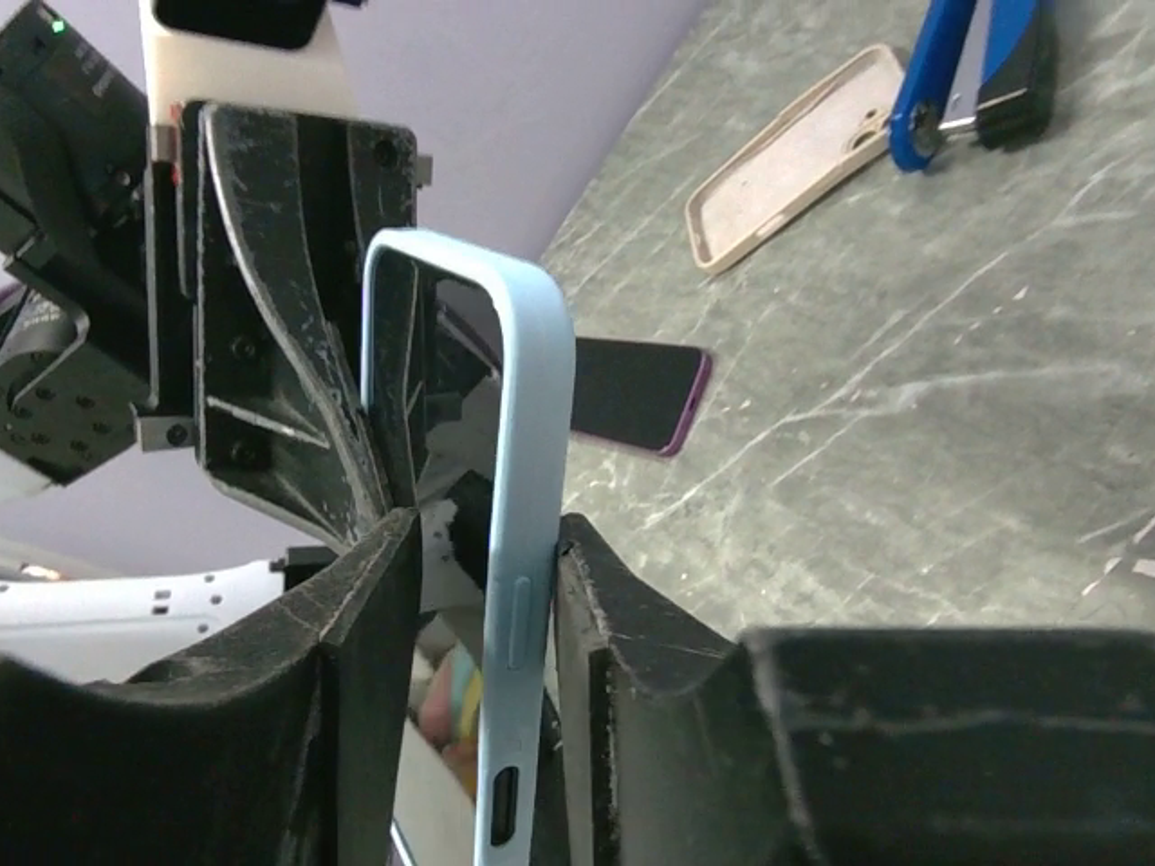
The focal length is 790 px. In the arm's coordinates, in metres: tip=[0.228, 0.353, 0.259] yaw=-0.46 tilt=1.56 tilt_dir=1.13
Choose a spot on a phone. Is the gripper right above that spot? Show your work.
Phone: at (518, 287)
Going straight down, the gripper lands at: (1049, 763)
Gap right in the image ≈ 0.042 m, ignoring height (the point only appears left of the landing spot because of the viewpoint)
Gap up in the image ≈ 0.012 m
Image right, in the arm's axes = (cos(yaw), sin(yaw)) = (cos(-0.46), sin(-0.46)) = (0.896, -0.444)
Image up, in the arm's axes = (-sin(yaw), cos(yaw)) = (0.444, 0.896)
Move = gap right × image right + gap up × image up = 0.042 × (0.896, -0.444) + 0.012 × (0.444, 0.896) = (0.043, -0.008) m
Target = tip + move = (0.228, 0.353) + (0.043, -0.008) = (0.271, 0.345) m
Length of the move = √(0.043² + (-0.008)²) = 0.044 m
Lined up (within 0.02 m)? 0.044 ≥ 0.02, so no
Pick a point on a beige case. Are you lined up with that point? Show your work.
Beige case: at (822, 139)
Going straight down, the gripper lands at: (1049, 763)
Gap right in the image ≈ 0.017 m, ignoring height (the point only appears left of the landing spot because of the viewpoint)
Gap up in the image ≈ 0.351 m
Image right, in the arm's axes = (cos(yaw), sin(yaw)) = (cos(-0.46), sin(-0.46)) = (0.896, -0.444)
Image up, in the arm's axes = (-sin(yaw), cos(yaw)) = (0.444, 0.896)
Move = gap right × image right + gap up × image up = 0.017 × (0.896, -0.444) + 0.351 × (0.444, 0.896) = (0.171, 0.307) m
Target = tip + move = (0.228, 0.353) + (0.171, 0.307) = (0.399, 0.660) m
Length of the move = √(0.171² + 0.307²) = 0.351 m
Lined up (within 0.02 m)? 0.351 ≥ 0.02, so no
